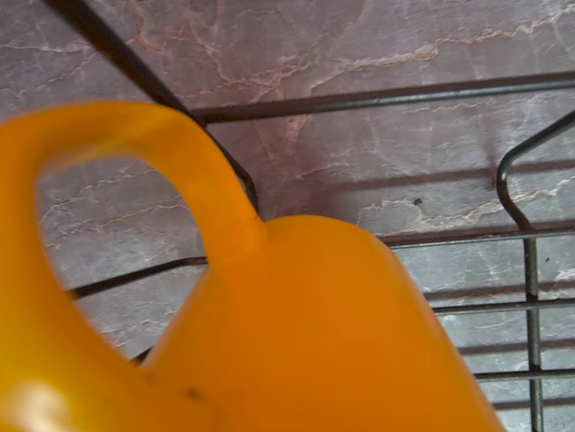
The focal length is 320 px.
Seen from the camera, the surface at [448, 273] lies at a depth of 14.1 centimetres.
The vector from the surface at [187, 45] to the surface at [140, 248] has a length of 9.0 centimetres.
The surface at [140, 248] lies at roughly 15.4 centimetres from the camera.
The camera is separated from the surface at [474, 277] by 13.9 centimetres.
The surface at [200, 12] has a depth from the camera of 14.9 centimetres.
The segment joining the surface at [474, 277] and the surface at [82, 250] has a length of 18.3 centimetres.
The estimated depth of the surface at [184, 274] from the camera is 15.2 centimetres.
